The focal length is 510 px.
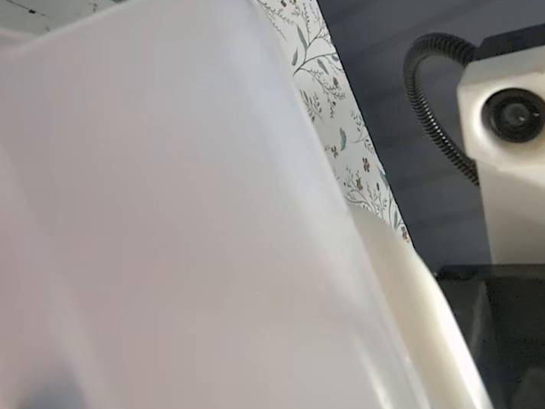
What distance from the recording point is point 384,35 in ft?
2.058

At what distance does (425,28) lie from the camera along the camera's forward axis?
59.9 cm

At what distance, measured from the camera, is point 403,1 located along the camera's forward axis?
1.970ft

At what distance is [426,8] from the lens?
0.591m
